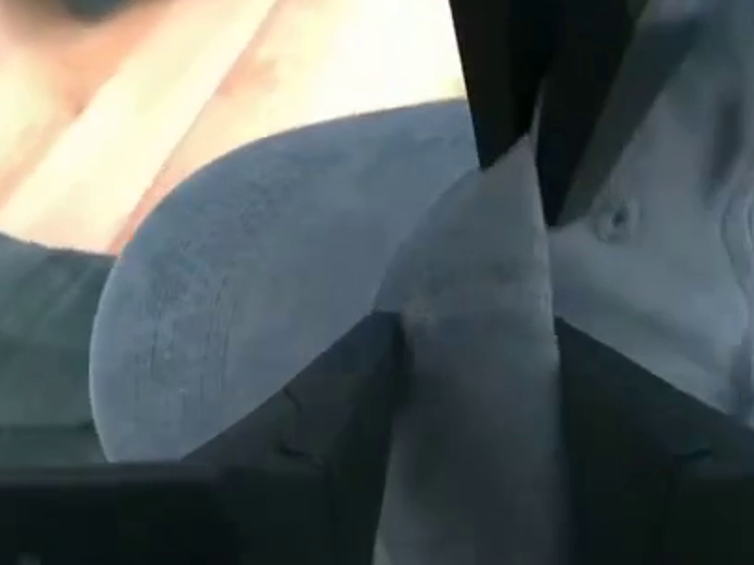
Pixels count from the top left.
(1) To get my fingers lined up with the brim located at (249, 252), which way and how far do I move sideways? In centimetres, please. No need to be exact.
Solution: 4 cm to the left, roughly.
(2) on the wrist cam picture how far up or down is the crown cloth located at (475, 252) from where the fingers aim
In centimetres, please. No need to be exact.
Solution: 2 cm up.
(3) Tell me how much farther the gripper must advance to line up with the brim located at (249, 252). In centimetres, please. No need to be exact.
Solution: 2 cm from the fingertips.
